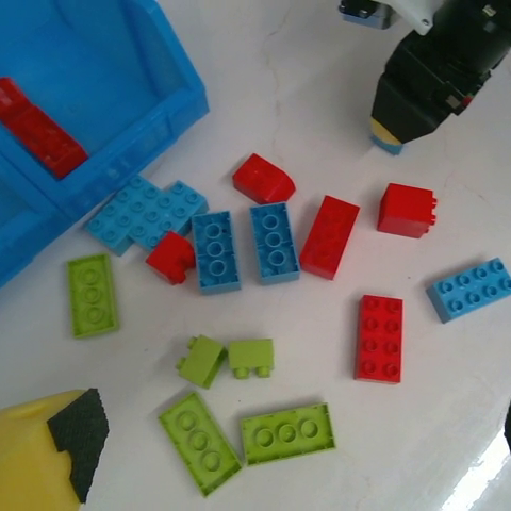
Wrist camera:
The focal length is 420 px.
If the column index for the small light-blue hard-plastic lego brick at x=483, y=284 were accidentally copied from the lime green lego at x=204, y=449, would it be too small or too large, with columns numbered left to right?
too small
Swiping on a touchscreen showing this image from the lime green lego at x=204, y=449 straight over to the red lego at x=334, y=220, would the swipe go left or right?
right
After spinning the image half a turn, is the red lego at x=334, y=220 on the right-hand side?
no
